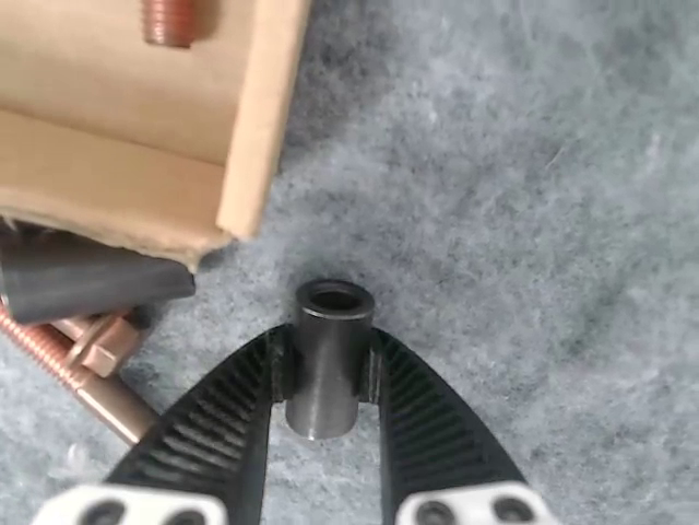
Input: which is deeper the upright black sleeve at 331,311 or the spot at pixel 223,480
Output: The upright black sleeve at 331,311
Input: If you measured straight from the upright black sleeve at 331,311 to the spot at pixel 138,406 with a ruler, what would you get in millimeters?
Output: 60 mm
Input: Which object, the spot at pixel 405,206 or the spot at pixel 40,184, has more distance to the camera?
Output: The spot at pixel 405,206
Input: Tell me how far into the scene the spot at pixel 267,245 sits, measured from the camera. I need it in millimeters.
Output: 117 mm
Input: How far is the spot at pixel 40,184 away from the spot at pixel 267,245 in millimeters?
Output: 48 mm
